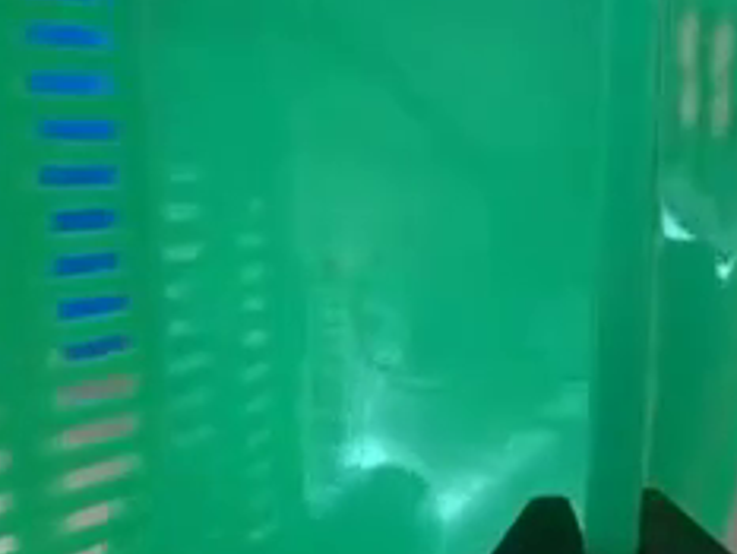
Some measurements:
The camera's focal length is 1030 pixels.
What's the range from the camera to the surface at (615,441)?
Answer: Estimated at 8.3 cm.
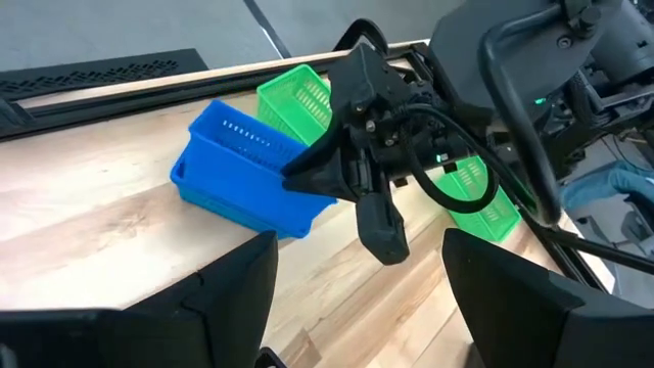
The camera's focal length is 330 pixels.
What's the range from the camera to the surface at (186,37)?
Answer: Estimated at 163.5 cm.
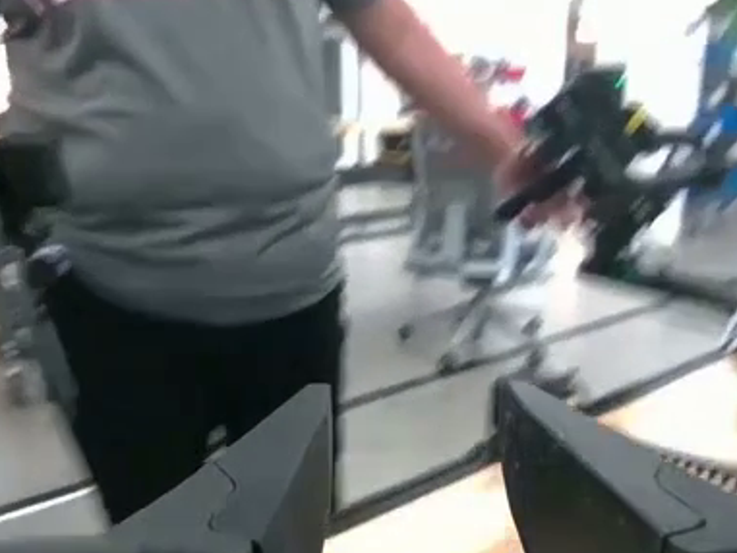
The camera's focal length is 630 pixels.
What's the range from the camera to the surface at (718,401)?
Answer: Estimated at 58.4 cm.
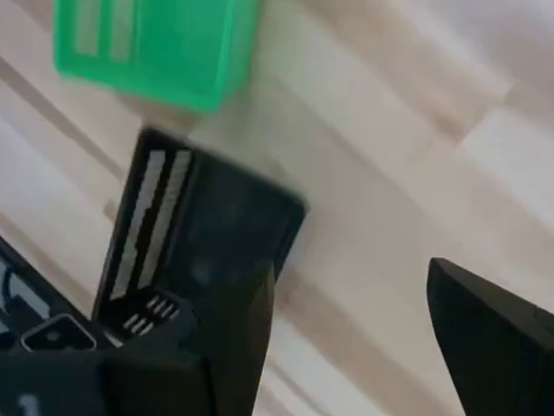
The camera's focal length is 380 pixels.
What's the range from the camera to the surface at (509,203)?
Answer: Estimated at 22.9 cm.
